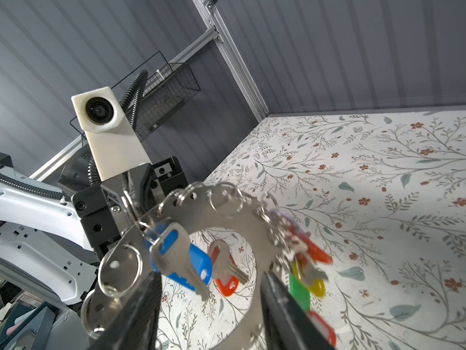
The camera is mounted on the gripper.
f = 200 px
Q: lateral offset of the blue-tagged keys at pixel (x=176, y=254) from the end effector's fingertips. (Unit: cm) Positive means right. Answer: -1.8
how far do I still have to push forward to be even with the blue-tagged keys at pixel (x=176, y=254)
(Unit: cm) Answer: 1.5
